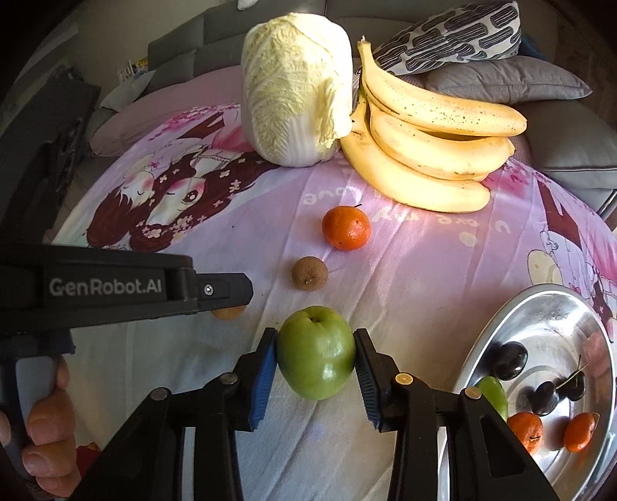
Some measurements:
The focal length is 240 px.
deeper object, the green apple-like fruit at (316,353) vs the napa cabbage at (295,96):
the napa cabbage
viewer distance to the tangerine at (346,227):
17.0cm
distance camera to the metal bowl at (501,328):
11.7cm
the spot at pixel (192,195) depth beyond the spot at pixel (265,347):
14.8cm
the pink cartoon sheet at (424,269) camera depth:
17.2cm
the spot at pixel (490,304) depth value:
14.7cm
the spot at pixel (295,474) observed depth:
11.0cm
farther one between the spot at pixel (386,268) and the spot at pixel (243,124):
the spot at pixel (243,124)
